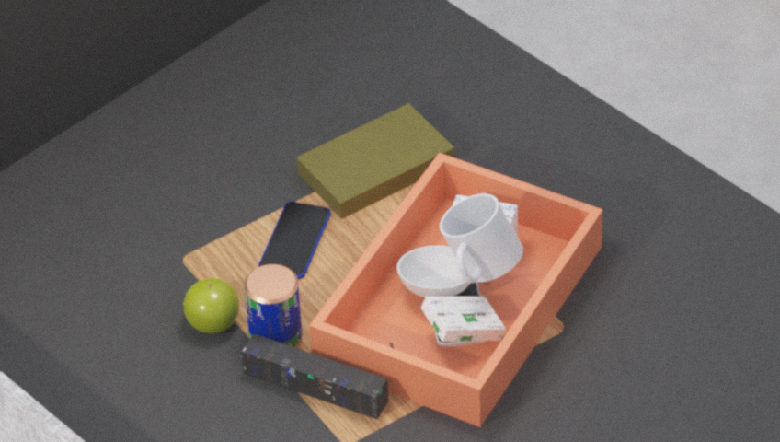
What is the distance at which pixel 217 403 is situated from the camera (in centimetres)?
384.5

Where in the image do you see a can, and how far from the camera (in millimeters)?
(273, 304), 3829 millimeters

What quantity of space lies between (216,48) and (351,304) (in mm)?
625

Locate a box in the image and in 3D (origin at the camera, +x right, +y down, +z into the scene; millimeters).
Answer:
(372, 160), at (-25, -88, 4125)

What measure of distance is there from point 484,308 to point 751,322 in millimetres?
373

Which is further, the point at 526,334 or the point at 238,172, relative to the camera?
the point at 238,172

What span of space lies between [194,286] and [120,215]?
0.253m

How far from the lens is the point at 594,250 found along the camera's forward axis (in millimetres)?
4007

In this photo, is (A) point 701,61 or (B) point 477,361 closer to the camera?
(B) point 477,361

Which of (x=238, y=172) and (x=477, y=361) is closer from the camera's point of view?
(x=477, y=361)

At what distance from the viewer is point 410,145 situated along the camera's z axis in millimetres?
4144

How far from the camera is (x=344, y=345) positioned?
3830mm

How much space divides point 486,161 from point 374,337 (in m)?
0.387

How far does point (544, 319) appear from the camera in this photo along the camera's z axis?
3899 millimetres

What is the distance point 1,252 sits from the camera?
13.329ft

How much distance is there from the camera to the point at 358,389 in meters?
3.791

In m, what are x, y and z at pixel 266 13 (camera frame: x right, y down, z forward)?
(-0.194, -0.324, 4.418)

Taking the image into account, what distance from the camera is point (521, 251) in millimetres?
3903

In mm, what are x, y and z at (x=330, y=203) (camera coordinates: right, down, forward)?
(-86, -25, 4098)
